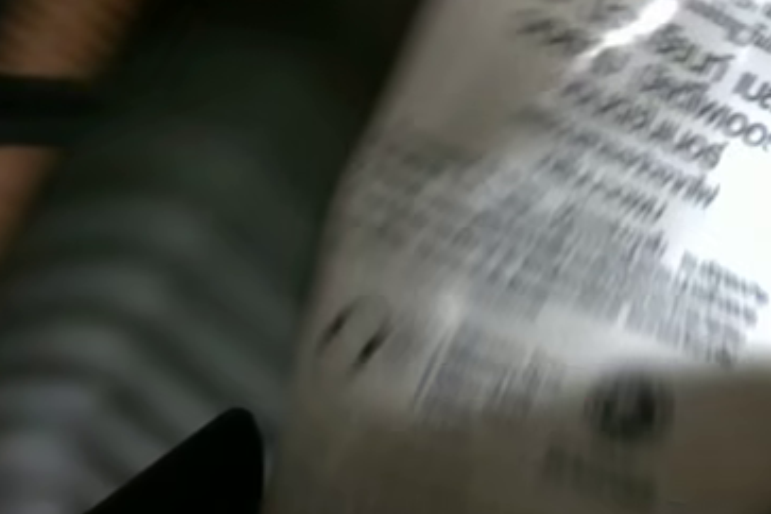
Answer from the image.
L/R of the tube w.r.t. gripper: Right
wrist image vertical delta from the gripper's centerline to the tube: Up by 5.4 cm
